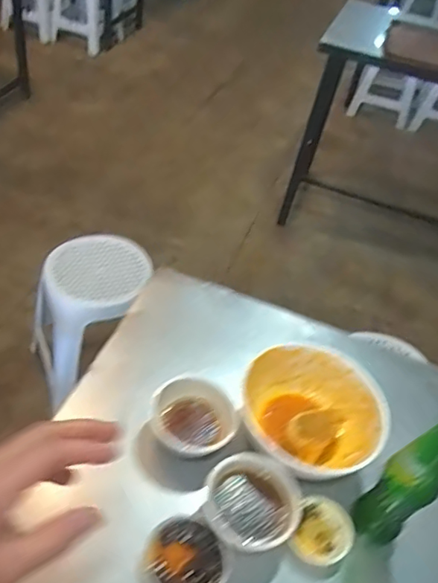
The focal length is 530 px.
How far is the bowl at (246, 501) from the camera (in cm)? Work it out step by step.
Opposite edges: (252, 452), (252, 552)
Real size ≈ 11.2 cm
Apparent size = 552 - 452 = 100 px
Distance = focal length * real size / apparent size = 530 * 11.2 / 100 = 59.4 cm
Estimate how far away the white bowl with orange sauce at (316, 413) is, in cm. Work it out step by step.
Opposite edges: (242, 412), (390, 412)
Real size ≈ 18.7 cm
Apparent size = 390 - 242 = 148 px
Distance = focal length * real size / apparent size = 530 * 18.7 / 148 = 67.0 cm
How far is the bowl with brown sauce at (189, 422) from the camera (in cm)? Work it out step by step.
Opposite edges: (149, 419), (239, 419)
Real size ≈ 11.1 cm
Apparent size = 239 - 149 = 90 px
Distance = focal length * real size / apparent size = 530 * 11.1 / 90 = 65.4 cm
